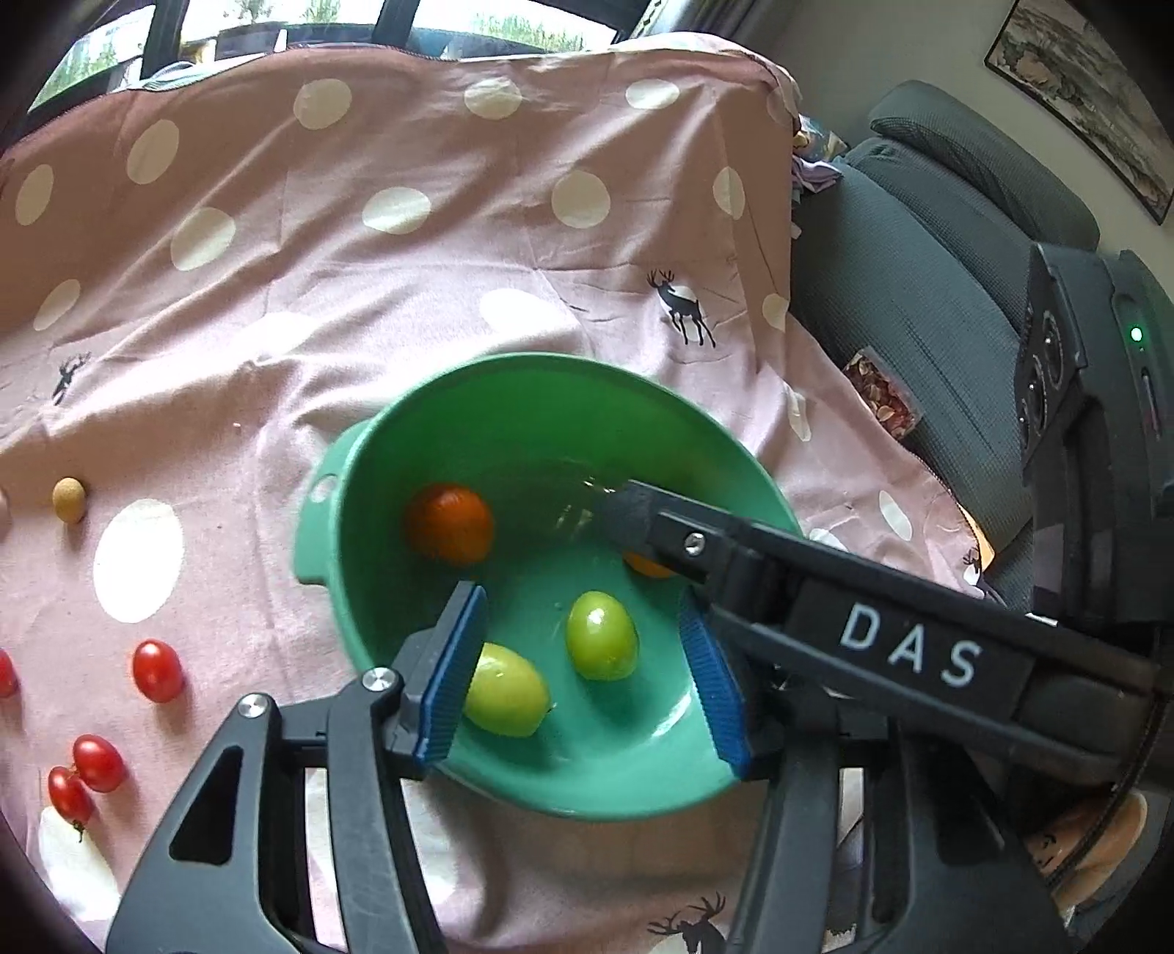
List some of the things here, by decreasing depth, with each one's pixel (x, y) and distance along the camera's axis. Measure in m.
1. green plastic basin: [541, 437]; 0.240 m
2. red cherry tomato: [450, 523]; 0.186 m

